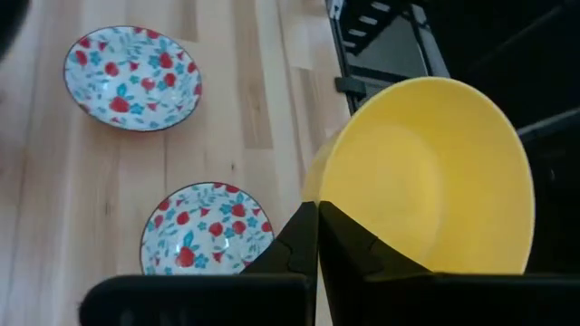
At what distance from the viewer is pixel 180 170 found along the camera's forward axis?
33.1 centimetres

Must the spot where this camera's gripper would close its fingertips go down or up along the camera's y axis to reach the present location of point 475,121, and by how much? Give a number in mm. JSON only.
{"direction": "up", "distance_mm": 42}

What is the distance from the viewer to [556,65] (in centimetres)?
167.4

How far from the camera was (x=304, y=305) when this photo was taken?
0.118ft

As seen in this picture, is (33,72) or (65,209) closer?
(65,209)

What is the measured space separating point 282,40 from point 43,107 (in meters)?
0.32

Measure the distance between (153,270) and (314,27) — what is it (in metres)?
0.44

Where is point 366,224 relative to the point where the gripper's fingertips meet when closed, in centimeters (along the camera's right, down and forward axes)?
(2.9, 1.2, 4.6)

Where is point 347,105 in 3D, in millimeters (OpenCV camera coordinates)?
(90, -98, 477)

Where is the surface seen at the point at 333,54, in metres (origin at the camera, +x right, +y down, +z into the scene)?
(0.072, -0.191, 0.502)

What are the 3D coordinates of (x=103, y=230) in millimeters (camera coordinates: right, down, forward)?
(-182, 62, 281)

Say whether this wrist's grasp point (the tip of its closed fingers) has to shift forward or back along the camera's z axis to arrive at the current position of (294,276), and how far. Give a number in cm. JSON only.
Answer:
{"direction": "back", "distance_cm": 7.4}

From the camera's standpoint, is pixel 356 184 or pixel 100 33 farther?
pixel 100 33

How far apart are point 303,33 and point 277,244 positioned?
1.572 ft

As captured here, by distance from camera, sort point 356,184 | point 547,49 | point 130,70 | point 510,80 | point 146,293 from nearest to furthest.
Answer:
point 146,293, point 356,184, point 130,70, point 547,49, point 510,80

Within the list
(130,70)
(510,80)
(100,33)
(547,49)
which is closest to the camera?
(100,33)

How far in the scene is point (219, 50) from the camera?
0.41 meters

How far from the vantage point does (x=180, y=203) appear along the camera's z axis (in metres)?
0.28

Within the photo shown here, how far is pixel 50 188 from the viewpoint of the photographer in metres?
0.27

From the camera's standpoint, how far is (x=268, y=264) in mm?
62

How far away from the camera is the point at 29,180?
0.27m

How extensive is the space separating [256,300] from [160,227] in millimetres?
264

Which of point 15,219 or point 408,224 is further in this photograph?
point 15,219

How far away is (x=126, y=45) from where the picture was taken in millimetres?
310

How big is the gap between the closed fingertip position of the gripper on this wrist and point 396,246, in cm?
7.4

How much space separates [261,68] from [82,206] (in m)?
0.28

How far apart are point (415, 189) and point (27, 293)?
31.7cm
